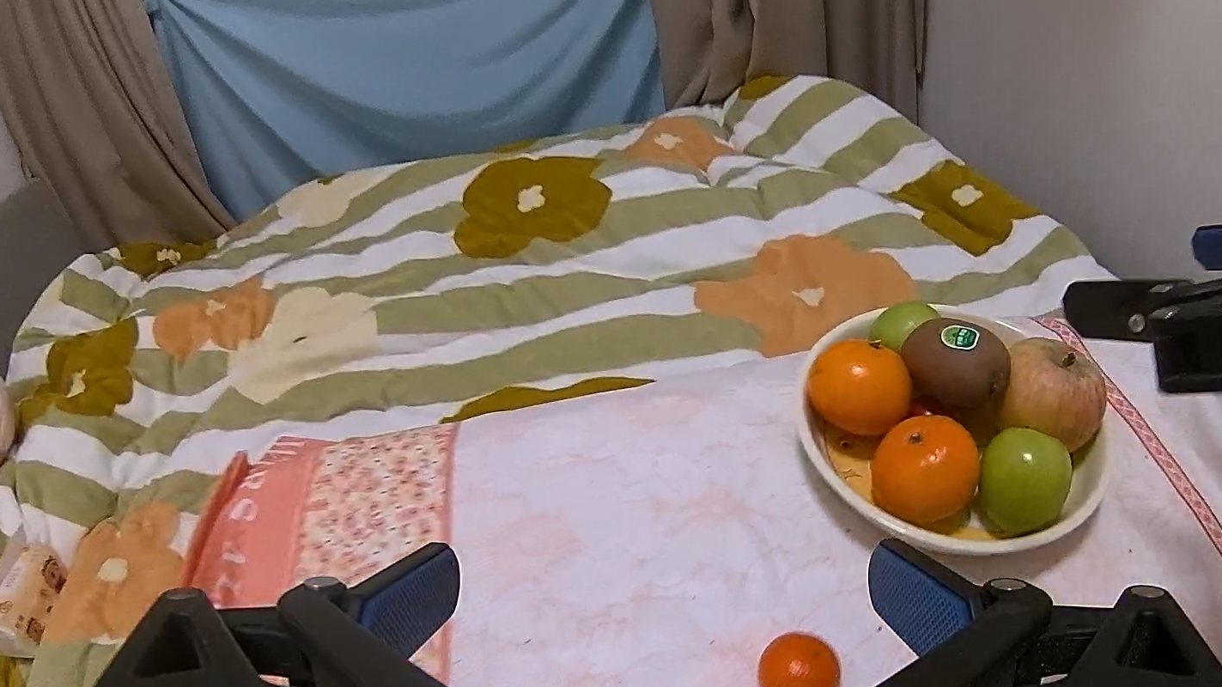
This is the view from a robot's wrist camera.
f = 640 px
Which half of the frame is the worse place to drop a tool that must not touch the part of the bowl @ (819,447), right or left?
right
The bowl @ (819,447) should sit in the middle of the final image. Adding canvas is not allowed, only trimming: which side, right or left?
left
